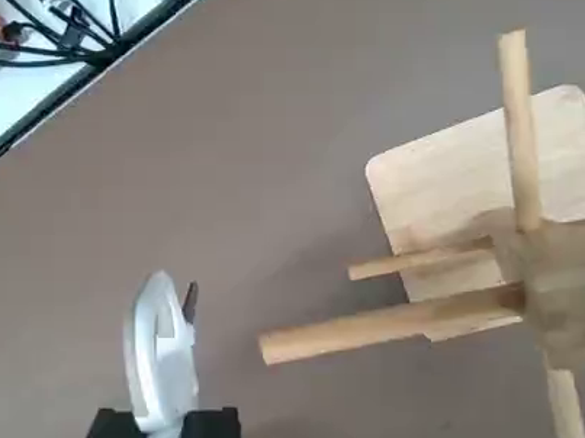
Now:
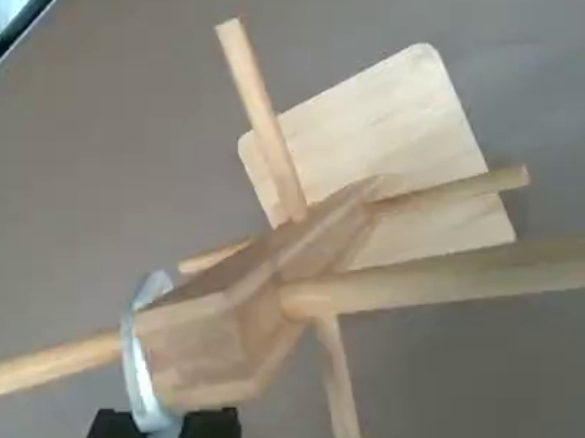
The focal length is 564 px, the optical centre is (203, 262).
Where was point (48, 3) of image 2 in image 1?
[178, 10]
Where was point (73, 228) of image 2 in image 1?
[175, 230]
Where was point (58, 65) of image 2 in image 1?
[183, 70]
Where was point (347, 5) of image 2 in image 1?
[494, 41]
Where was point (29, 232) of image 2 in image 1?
[127, 230]
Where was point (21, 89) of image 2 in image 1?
[139, 89]
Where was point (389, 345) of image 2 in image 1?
[497, 375]
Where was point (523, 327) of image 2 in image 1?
out of view
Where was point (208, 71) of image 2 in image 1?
[340, 91]
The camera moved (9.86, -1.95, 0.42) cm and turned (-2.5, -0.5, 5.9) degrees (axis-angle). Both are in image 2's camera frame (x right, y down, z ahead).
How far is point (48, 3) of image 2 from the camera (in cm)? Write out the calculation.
In image 1: (178, 10)
Lens distortion: small
With the camera's turn undone = (178, 10) rotated by (2.5, 0.5, -5.9) degrees = (155, -16)
Disparity in x = 155 - 48 = 107 px
Pixels from centre = 155 - 203 = -48 px
Depth = (focal length × move right - pixels from centre × move ahead) / disparity = (564 × 9.86 - (-48) × 0.42) / 107 = (5561.04 - (-20.16)) / 107 = 5581.2 / 107 = 52.2 cm
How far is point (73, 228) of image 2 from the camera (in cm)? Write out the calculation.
In image 1: (175, 230)
Lens distortion: small
With the camera's turn undone = (175, 230) rotated by (2.5, 0.5, -5.9) degrees = (175, 208)
Disparity in x = 175 - 73 = 102 px
Pixels from centre = 175 - 203 = -28 px
Depth = (focal length × move right - pixels from centre × move ahead) / disparity = (564 × 9.86 - (-28) × 0.42) / 102 = (5561.04 - (-11.76)) / 102 = 5572.8 / 102 = 54.6 cm
